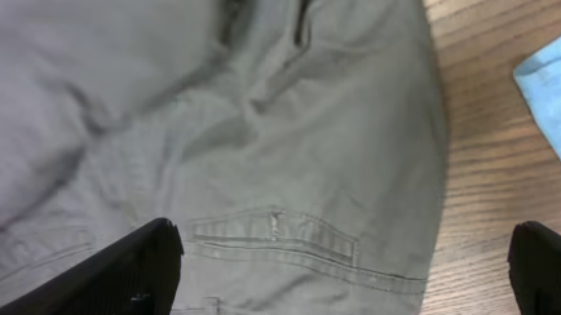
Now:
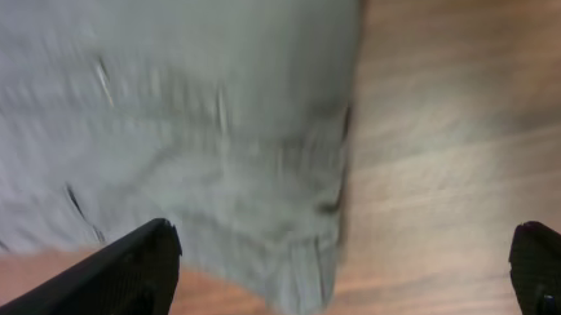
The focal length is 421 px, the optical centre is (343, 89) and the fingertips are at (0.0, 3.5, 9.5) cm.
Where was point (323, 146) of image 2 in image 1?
[417, 281]
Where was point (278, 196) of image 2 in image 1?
[382, 314]
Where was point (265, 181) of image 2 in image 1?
[375, 303]
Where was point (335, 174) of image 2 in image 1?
[420, 299]
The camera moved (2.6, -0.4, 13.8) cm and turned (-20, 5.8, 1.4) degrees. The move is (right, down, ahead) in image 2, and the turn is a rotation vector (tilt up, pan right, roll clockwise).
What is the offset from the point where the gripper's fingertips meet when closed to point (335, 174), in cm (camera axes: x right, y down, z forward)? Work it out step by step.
Match in image 1: (420, 299)
Lens distortion: small, but the point shifts too little to triangulate reliably
Depth by eye ≈ 19.8 cm
Right of the camera = (x - centre x) · depth / focal length = (335 - 343) · 19.8 / 421 = -0.4 cm
Down from the camera = (y - centre y) · depth / focal length = (174 - 89) · 19.8 / 421 = 4.0 cm
Offset = (right, down, depth) - fingertips = (-0.4, 4.0, 19.8) - (0.0, 3.5, 9.5) = (-0.4, 0.5, 10.3) cm
Would closing now pinch that exact spot? no
